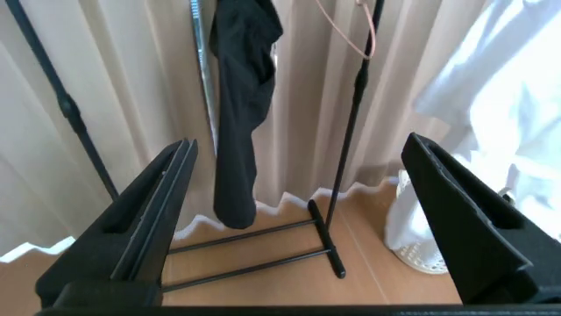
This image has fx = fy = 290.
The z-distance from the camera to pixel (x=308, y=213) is 141 cm.
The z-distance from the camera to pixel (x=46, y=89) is 79 cm.
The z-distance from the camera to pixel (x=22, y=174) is 97 cm.
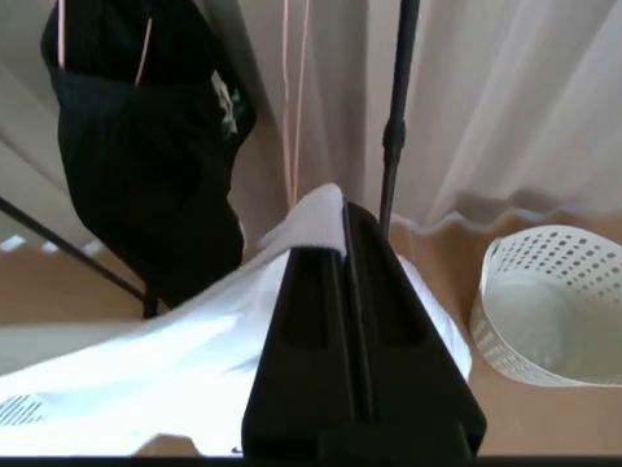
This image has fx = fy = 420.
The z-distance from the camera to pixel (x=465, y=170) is 114 cm.
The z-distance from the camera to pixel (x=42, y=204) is 118 cm.
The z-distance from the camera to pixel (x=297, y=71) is 78 cm.
